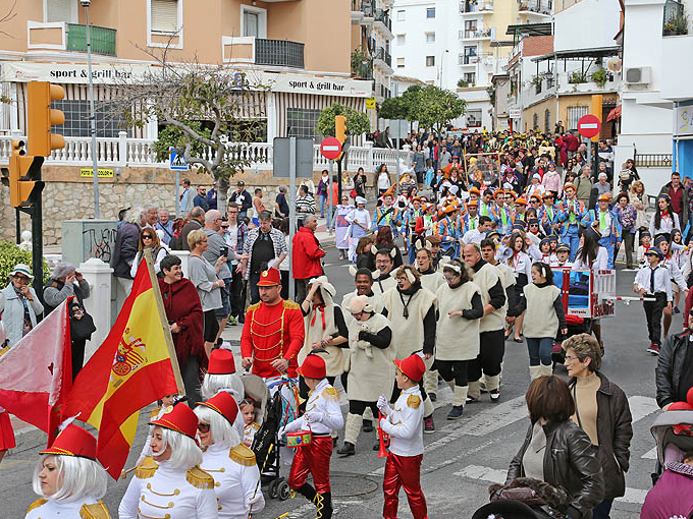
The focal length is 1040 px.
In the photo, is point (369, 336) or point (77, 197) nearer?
point (369, 336)

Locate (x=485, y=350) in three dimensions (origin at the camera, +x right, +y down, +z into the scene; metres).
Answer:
(1.60, 1.05, 11.90)

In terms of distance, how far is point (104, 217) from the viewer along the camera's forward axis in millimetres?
33754

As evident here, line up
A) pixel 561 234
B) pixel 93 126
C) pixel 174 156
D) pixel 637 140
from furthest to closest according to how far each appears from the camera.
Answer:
pixel 637 140 → pixel 93 126 → pixel 174 156 → pixel 561 234

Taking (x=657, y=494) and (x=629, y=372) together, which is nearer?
(x=657, y=494)

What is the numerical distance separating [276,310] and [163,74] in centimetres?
2725

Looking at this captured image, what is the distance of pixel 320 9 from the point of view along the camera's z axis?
42.6 meters

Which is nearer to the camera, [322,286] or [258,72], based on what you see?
[322,286]

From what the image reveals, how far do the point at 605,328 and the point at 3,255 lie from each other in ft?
30.4

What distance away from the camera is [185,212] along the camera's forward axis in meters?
25.3

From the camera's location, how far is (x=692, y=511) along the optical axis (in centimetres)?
641

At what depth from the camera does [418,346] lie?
1092 centimetres

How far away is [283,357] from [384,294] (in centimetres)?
214

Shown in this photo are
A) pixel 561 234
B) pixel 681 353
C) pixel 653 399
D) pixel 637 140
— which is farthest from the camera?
pixel 637 140

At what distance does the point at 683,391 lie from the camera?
7.80m

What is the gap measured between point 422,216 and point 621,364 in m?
8.83

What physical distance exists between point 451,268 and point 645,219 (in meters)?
13.1

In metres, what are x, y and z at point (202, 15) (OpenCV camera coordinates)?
(-5.56, -9.41, 40.13)

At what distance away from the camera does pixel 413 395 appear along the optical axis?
7.42 metres

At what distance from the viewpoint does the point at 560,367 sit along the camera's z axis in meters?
13.7

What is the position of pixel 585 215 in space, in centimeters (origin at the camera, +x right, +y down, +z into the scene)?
(491, -91, 2121)

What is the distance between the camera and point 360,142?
43524 millimetres

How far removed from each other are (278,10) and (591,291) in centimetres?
3185
